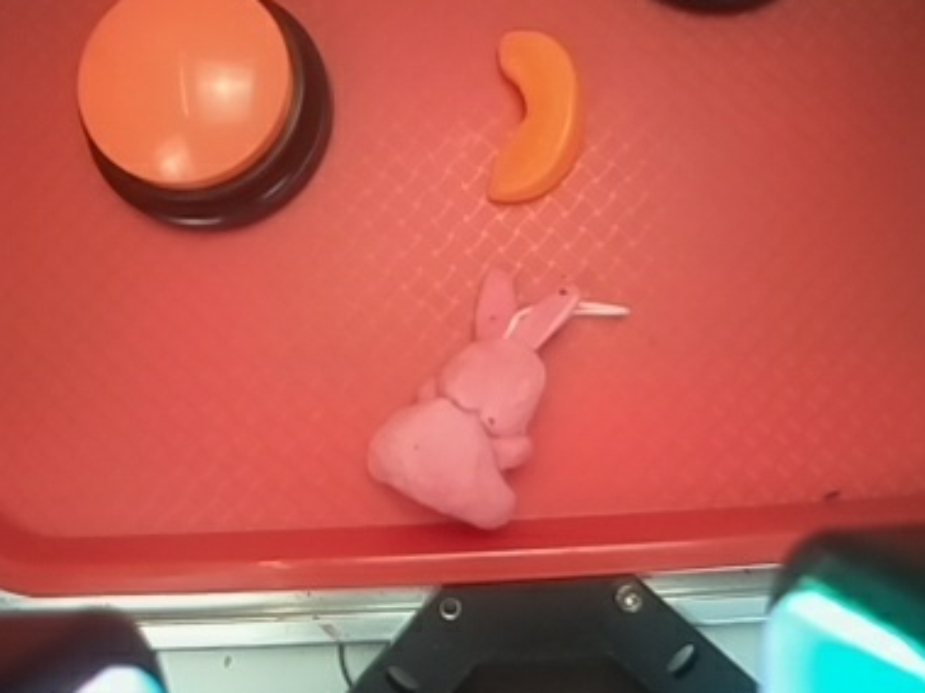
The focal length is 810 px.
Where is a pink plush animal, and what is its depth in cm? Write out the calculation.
Position in the image: (472, 423)
Edges: (432, 507), (506, 274)
Apparent size = √((506 − 432)² + (507 − 274)²) = 244 px
Physical size ≈ 8.3 cm
Depth = focal length × physical size ÷ apparent size = 810 × 8.3 ÷ 244 = 27.6 cm
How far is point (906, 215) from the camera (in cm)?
29.1
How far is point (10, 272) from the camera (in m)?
0.284
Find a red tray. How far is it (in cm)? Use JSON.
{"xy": [835, 381], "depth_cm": 28.7}
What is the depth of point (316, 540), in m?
0.277
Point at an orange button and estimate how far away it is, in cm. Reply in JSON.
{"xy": [181, 81], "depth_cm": 25.0}
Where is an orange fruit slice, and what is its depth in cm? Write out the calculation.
Position in the image: (540, 123)
Edges: (532, 198), (541, 35)
Apparent size = √((541 − 532)² + (198 − 35)²) = 163 px
Physical size ≈ 5.6 cm
Depth = focal length × physical size ÷ apparent size = 810 × 5.6 ÷ 163 = 27.8 cm
